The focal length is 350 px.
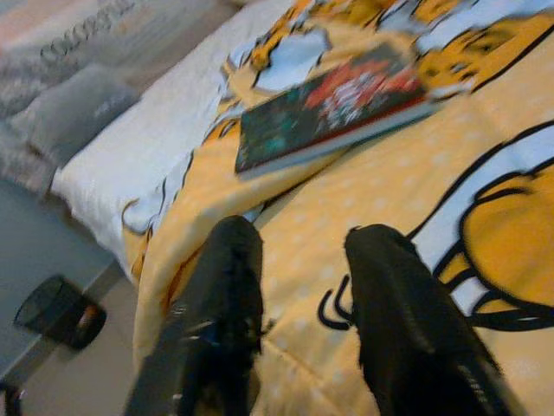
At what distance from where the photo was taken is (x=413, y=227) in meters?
0.233

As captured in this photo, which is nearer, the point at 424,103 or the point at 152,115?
the point at 424,103

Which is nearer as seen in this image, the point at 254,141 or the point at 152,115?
the point at 254,141

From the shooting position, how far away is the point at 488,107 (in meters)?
0.266

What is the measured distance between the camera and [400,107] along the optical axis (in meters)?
0.307

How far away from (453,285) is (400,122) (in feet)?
0.550

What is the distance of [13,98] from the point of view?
4.117 feet

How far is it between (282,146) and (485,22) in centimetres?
23.9

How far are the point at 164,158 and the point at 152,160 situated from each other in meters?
0.047

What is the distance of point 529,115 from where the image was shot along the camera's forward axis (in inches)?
9.36

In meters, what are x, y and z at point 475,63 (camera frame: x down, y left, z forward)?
(-0.129, -0.180, 0.316)

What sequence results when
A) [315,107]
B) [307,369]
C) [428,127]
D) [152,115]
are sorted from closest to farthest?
[307,369] → [428,127] → [315,107] → [152,115]

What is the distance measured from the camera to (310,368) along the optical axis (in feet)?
0.783

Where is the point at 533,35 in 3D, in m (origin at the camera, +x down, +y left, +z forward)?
(-0.145, -0.217, 0.296)

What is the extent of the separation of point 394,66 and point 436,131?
0.103m

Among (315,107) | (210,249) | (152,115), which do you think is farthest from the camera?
(152,115)

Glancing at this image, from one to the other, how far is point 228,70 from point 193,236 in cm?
36.7

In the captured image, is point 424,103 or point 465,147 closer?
point 465,147

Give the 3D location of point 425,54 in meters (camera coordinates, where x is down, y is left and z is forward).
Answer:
(-0.161, -0.158, 0.371)

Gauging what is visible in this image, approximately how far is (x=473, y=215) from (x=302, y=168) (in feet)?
0.541

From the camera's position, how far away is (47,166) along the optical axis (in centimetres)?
125.8

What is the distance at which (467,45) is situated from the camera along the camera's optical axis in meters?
0.343

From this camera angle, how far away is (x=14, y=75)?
1248 mm
